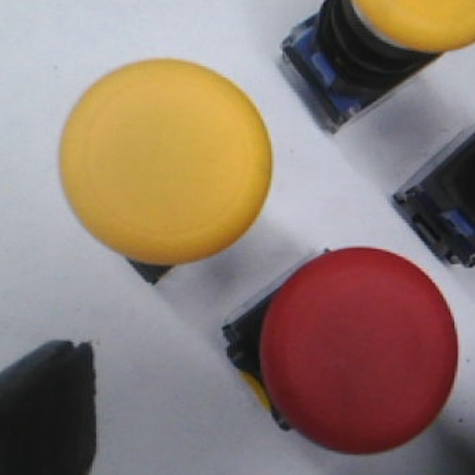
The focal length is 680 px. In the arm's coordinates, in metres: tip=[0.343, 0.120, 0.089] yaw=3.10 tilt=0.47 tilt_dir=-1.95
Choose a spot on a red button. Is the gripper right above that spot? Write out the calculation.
Red button: at (358, 331)
Where the gripper would land: (306, 415)
Gap right in the image ~ 0.009 m
Gap up in the image ~ 0.015 m
Image right, in the arm's axes = (cos(yaw), sin(yaw)) = (cos(3.10), sin(3.10)) = (-0.999, 0.042)
Image up, in the arm's axes = (-sin(yaw), cos(yaw)) = (-0.042, -0.999)
Move = gap right * image right + gap up * image up = 0.009 * (-0.999, 0.042) + 0.015 * (-0.042, -0.999) = (-0.010, -0.015) m
Target = tip + move = (0.343, 0.120) + (-0.010, -0.015) = (0.333, 0.105) m
Distance to move = sqrt((-0.010)**2 + (-0.015)**2) = 0.018 m
Lined up (within 0.02 m)? 0.018 < 0.02, so yes
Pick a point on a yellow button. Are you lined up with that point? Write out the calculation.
Yellow button: at (165, 152)
Where the gripper would land: (306, 415)
Gap right in the image ~ -0.027 m
Gap up in the image ~ 0.047 m
Image right, in the arm's axes = (cos(yaw), sin(yaw)) = (cos(3.10), sin(3.10)) = (-0.999, 0.042)
Image up, in the arm's axes = (-sin(yaw), cos(yaw)) = (-0.042, -0.999)
Move = gap right * image right + gap up * image up = -0.027 * (-0.999, 0.042) + 0.047 * (-0.042, -0.999) = (0.025, -0.048) m
Target = tip + move = (0.343, 0.120) + (0.025, -0.048) = (0.368, 0.072) m
Distance to move = sqrt(0.025**2 + (-0.048)**2) = 0.054 m
Lined up (within 0.02 m)? 0.054 >= 0.02, so no
